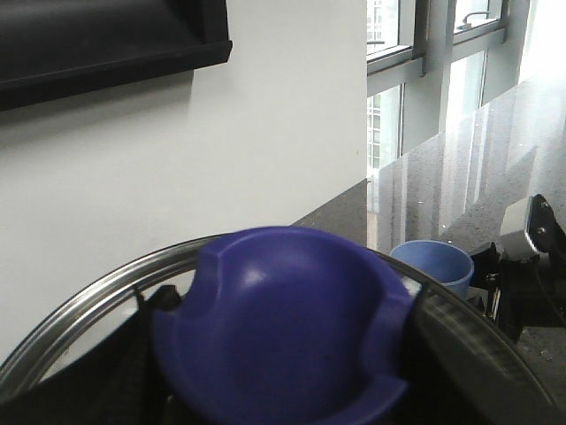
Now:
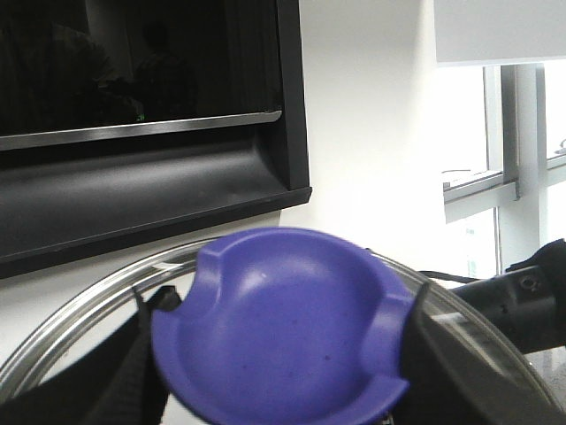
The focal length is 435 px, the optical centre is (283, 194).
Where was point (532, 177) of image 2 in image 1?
[439, 52]
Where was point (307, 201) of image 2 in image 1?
[226, 60]
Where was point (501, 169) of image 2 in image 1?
[411, 43]
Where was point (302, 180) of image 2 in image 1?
[219, 30]
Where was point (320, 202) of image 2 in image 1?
[239, 65]
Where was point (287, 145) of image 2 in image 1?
out of view
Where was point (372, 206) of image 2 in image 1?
[296, 73]
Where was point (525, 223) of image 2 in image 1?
[427, 101]
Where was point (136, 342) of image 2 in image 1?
on the gripper
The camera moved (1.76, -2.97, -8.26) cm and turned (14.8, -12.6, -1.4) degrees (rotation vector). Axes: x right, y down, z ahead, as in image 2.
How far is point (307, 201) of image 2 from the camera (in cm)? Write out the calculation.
Same point in image 1: (226, 60)
Lens distortion: small
Corrected for the turn = (226, 60) rotated by (-14.8, 12.6, 1.4) degrees = (325, 177)
Disparity in y = 177 - 201 = -24 px
Pixels from centre = 177 - 194 = -17 px
Depth = (focal length * move down - pixels from centre * move ahead) / disparity = (435 * (-2.97) - (-17) * (-8.26)) / (-24) = (-1291.95 - 140.42) / (-24) = -1432.37 / (-24) = 59.7 cm
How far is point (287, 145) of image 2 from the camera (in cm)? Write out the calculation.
Same point in image 1: out of view, so can't triangulate
Depth: about 57.0 cm
